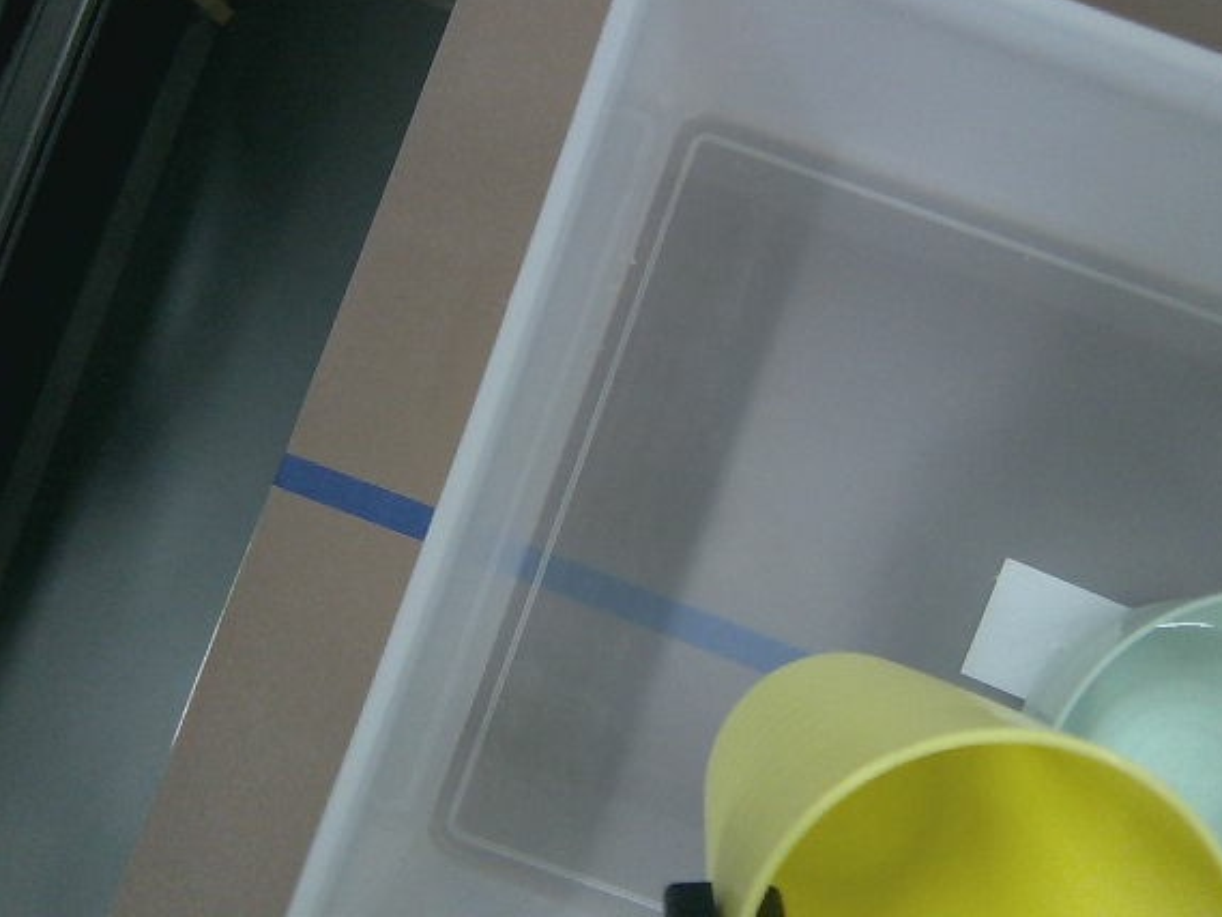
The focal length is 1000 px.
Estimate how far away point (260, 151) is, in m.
1.060
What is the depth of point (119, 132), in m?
1.033
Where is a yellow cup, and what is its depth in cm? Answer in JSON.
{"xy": [986, 804], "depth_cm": 20.4}
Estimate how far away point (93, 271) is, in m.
1.050
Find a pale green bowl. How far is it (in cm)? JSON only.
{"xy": [1212, 690], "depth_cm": 27.8}
